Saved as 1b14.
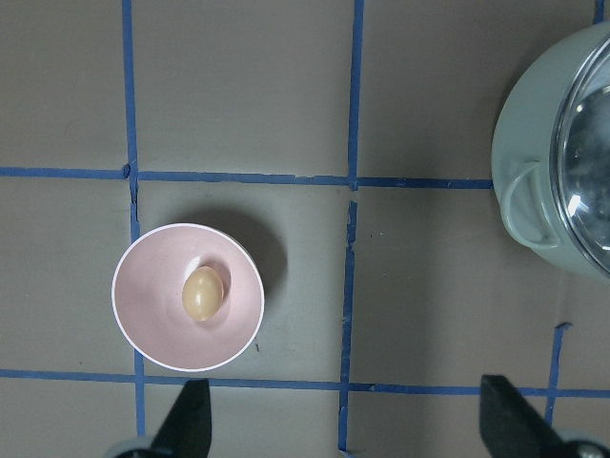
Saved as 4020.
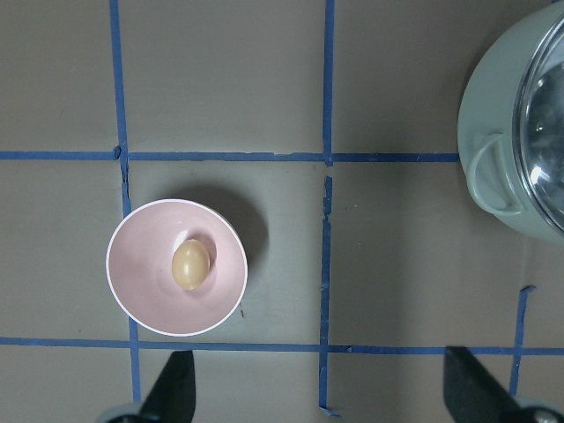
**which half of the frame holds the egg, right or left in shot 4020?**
left

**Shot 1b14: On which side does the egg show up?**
left

